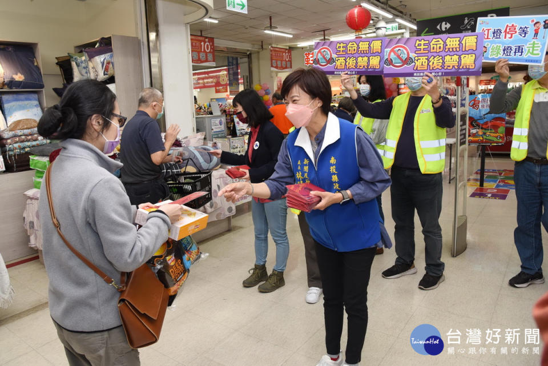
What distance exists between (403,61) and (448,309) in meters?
1.95

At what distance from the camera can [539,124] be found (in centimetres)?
296

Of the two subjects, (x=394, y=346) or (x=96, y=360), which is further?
(x=394, y=346)

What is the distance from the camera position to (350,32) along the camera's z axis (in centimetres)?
1409

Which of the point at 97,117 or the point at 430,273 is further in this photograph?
the point at 430,273

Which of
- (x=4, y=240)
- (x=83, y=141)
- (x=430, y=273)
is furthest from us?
(x=4, y=240)

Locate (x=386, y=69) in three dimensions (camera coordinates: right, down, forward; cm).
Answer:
(91, -91, 315)

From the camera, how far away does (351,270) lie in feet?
6.68

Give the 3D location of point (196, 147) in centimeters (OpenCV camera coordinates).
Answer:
(-87, -40, 435)

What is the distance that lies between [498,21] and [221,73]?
38.9ft

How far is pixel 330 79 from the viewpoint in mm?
18234

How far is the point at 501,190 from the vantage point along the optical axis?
255 inches

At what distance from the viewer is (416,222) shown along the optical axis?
5.14 metres

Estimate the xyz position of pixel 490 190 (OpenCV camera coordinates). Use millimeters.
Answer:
(3602, 133, 6496)

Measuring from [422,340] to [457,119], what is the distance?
7.06ft

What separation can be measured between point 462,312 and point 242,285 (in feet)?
5.98

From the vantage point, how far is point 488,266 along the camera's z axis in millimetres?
3670

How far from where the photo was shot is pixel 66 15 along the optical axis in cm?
559

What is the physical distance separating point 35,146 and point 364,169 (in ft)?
13.4

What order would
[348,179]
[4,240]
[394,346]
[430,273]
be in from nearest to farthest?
[348,179], [394,346], [430,273], [4,240]

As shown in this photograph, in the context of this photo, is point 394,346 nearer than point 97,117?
No

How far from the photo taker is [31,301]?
3.48m

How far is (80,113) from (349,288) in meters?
1.52
